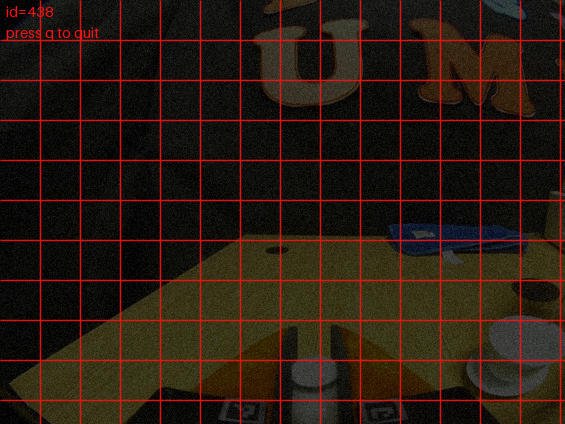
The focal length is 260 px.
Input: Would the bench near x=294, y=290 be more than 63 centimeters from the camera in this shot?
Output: No.
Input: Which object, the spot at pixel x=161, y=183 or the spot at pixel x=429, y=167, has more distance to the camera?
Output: The spot at pixel x=161, y=183.
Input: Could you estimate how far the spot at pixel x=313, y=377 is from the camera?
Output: 8.8 centimeters.
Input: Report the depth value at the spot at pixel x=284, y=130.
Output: 65.1 centimeters.
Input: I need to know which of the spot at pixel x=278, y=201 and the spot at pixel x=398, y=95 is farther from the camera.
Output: The spot at pixel x=278, y=201.
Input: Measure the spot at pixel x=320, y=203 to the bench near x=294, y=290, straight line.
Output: 34.7 centimeters.
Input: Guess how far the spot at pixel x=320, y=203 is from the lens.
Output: 69.5 centimeters.
